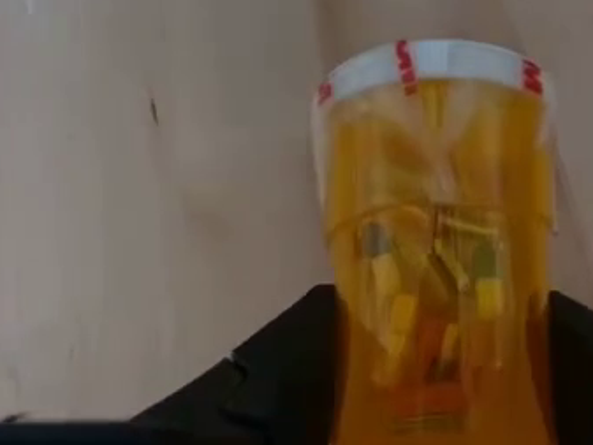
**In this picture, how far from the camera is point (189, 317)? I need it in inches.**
around 5.5 inches

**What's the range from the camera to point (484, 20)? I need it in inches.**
around 5.8 inches

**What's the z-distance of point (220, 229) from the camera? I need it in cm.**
around 14.6 centimeters

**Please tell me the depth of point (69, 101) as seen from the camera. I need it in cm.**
around 17.0 centimeters

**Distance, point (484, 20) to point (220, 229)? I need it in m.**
around 0.089 meters

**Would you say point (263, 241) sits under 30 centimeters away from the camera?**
yes

